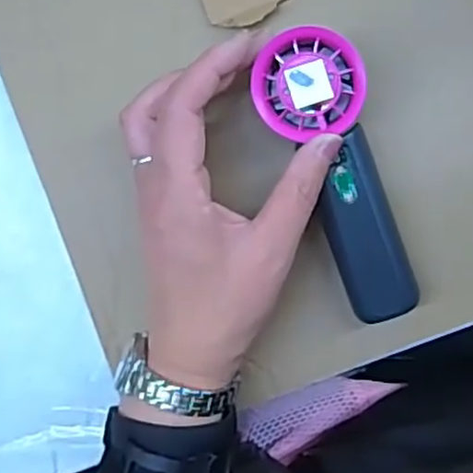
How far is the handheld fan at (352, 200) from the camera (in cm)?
35.4
